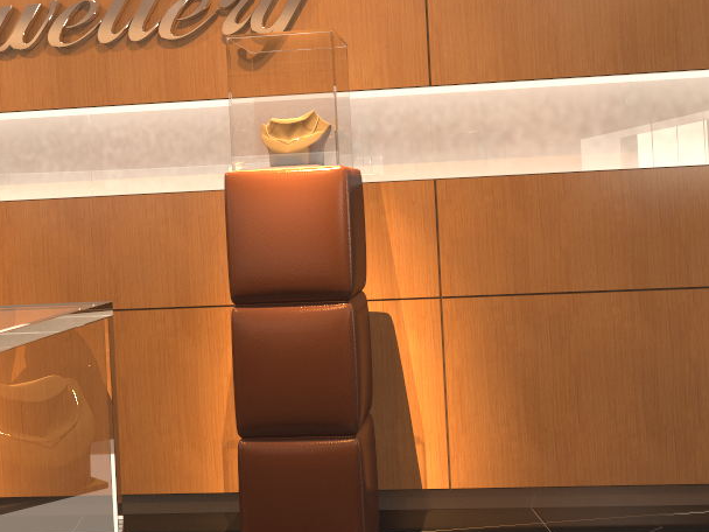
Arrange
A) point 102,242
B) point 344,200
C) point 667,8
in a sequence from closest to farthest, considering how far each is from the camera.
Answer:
1. point 344,200
2. point 667,8
3. point 102,242

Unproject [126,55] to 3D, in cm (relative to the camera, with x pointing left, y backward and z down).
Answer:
(102, -460, -94)

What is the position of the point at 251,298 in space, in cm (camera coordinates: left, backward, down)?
(38, -378, 12)

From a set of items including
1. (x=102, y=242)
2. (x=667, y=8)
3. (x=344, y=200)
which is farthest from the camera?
(x=102, y=242)

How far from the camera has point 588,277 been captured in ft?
14.5

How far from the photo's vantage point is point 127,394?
470 centimetres

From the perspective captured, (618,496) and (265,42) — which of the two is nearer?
(265,42)

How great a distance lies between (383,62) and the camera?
4466 millimetres

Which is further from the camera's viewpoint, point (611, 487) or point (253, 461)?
point (611, 487)

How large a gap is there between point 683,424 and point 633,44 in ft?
5.31

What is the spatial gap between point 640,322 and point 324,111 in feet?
5.54

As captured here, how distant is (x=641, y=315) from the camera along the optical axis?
14.4 ft

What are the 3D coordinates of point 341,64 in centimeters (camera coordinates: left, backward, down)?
(5, -389, -76)

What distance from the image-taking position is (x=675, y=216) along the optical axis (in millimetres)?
4358

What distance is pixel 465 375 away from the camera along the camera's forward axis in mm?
4512

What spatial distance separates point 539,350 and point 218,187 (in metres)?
1.57

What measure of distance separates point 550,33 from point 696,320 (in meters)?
1.36

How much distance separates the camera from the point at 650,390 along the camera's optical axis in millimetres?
4420

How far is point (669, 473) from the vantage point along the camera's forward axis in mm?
4436

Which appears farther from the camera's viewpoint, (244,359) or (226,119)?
(226,119)

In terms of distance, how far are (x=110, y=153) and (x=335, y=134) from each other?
1375 mm

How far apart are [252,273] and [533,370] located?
141cm

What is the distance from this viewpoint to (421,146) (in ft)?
14.7
